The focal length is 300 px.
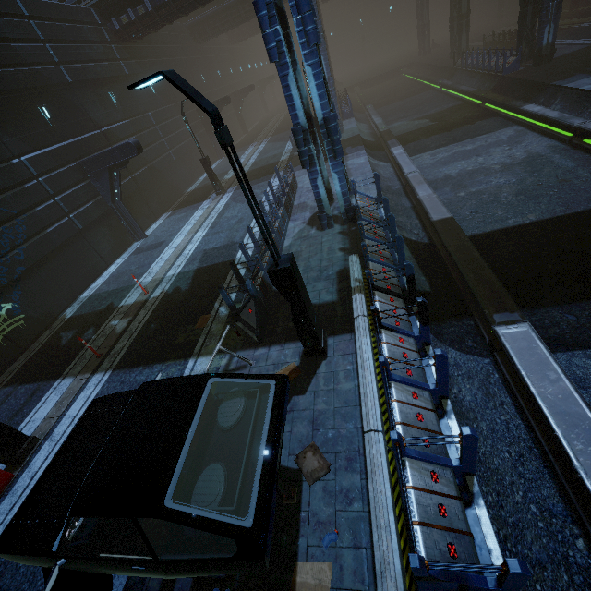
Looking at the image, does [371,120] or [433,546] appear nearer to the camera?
[433,546]

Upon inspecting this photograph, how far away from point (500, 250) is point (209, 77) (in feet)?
127

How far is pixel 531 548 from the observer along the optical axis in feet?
13.0

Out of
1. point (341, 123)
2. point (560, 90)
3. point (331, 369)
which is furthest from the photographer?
point (341, 123)

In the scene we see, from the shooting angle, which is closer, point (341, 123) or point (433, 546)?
point (433, 546)

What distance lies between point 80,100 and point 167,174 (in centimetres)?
698

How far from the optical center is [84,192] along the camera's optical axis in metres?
15.7

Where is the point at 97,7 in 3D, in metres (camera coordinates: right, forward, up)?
(-12.76, 19.03, 18.53)

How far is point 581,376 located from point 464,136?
16.3 m

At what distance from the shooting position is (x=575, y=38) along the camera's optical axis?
21.7m

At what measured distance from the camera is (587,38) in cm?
2056

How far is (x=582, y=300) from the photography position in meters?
6.92

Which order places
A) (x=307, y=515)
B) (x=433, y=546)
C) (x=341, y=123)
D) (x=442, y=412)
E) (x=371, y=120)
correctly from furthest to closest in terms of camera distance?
(x=371, y=120)
(x=341, y=123)
(x=442, y=412)
(x=307, y=515)
(x=433, y=546)

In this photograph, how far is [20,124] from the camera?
13.5m

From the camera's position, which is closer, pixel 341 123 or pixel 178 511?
pixel 178 511

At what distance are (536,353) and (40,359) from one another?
593 inches

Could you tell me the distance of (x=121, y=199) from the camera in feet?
55.9

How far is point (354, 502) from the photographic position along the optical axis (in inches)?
174

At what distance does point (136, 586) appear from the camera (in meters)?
4.51

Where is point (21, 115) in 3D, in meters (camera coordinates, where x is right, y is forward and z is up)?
(-12.61, 13.61, 8.27)

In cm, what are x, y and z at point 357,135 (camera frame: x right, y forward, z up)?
(439, 2080, 1128)

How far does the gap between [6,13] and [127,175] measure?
315 inches

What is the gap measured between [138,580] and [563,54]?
3197 centimetres
